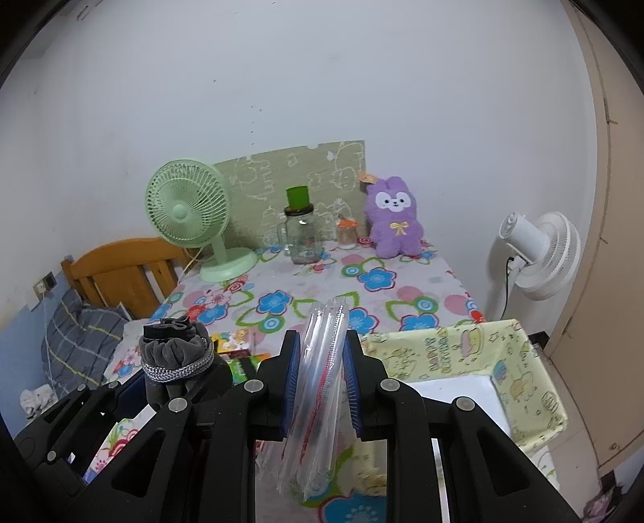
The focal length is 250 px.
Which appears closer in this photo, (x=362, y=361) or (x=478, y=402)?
(x=362, y=361)

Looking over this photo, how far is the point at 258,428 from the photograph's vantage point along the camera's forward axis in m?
0.065

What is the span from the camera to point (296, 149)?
609mm

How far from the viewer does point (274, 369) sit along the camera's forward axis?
0.290 feet

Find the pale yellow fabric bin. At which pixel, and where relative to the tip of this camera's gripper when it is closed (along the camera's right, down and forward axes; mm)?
(523, 362), offset (221, 58, 61)

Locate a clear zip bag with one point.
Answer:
(317, 394)

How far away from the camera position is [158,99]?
0.499 m

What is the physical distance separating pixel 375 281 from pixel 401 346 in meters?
0.273

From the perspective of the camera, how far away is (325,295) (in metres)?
0.496

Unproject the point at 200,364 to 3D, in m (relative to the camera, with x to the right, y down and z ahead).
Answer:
(-0.057, 0.043, 0.104)

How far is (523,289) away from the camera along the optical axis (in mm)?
563

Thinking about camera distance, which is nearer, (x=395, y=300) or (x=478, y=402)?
(x=478, y=402)

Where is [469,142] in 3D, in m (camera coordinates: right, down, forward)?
(0.440, -0.394, 0.555)

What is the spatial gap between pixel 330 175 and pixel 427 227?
0.332 m

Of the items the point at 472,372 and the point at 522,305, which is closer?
the point at 472,372

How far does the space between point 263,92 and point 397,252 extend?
558 mm

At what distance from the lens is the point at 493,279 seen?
2.565 feet

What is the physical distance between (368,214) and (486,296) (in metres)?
0.621

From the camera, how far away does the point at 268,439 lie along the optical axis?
66 mm
